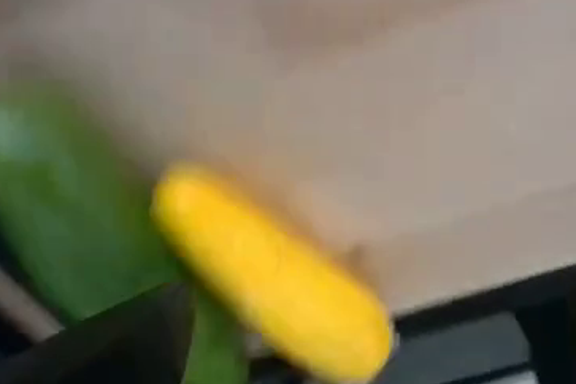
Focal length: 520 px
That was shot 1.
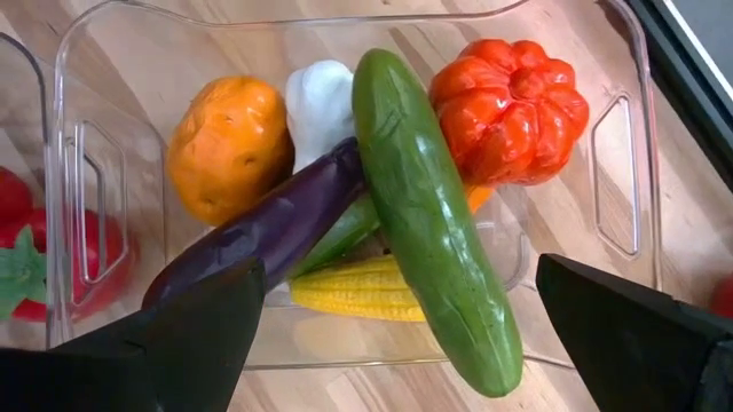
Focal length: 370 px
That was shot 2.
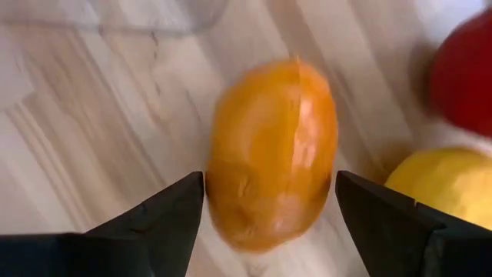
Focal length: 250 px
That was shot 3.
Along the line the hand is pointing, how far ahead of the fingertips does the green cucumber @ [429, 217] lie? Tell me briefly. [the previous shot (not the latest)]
5.1 cm ahead.
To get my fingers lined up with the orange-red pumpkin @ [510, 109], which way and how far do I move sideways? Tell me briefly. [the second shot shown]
Looks like 5.4 cm right.
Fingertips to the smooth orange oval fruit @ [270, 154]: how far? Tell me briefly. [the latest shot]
It measures 2.3 cm.
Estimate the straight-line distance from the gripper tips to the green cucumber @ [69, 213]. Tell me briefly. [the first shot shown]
I estimate 12.1 cm.
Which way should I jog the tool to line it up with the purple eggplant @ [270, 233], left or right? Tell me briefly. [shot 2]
For the purple eggplant @ [270, 233], it's left.
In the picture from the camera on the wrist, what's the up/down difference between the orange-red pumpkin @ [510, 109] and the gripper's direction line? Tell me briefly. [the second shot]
Around 3.8 cm up, I think.
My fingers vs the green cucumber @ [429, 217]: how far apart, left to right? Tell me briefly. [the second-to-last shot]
It comes to 1.4 cm right.
